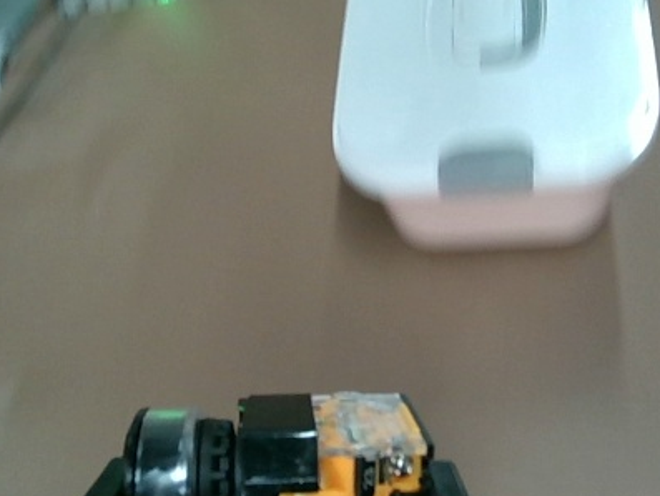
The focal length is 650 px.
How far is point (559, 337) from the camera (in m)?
0.540
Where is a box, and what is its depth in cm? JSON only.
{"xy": [497, 77], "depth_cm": 49.4}
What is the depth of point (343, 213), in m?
0.663
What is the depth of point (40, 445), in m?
0.635
